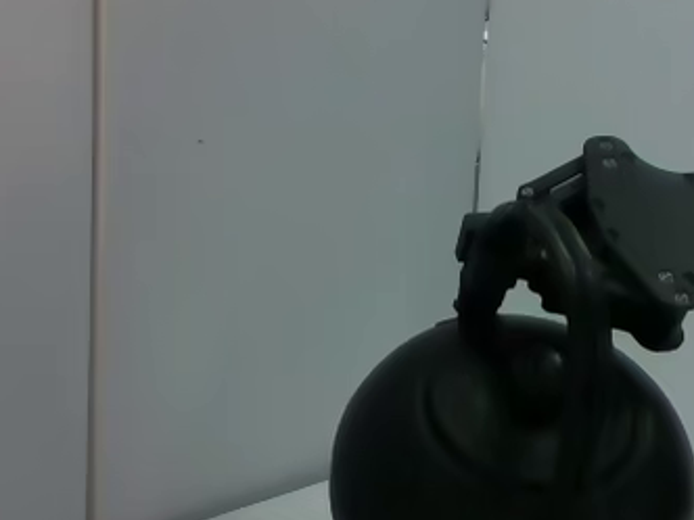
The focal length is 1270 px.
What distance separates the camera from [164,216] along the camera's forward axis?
67.0cm

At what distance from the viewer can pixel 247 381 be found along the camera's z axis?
0.746 metres

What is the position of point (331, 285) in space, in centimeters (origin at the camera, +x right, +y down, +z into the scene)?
(-1.0, 1.6, 81.6)

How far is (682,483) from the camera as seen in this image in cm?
40.6

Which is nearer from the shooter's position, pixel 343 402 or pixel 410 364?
pixel 410 364

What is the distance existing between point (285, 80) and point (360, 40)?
87 millimetres

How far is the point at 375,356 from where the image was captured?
34.28 inches

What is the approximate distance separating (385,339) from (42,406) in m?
0.323

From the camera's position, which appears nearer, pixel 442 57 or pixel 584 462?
pixel 584 462

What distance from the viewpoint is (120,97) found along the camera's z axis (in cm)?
63.5

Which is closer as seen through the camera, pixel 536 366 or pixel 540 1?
pixel 536 366

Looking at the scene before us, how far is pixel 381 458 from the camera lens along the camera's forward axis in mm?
406

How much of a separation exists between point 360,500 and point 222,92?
348 mm

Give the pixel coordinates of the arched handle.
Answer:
[559, 268]

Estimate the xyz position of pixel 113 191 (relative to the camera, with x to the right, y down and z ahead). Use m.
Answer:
(-0.115, -0.034, 0.638)

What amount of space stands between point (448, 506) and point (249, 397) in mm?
368

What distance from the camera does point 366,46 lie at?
2.711ft

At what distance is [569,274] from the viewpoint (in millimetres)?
385

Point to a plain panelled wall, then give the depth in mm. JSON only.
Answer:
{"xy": [143, 153], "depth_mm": 654}
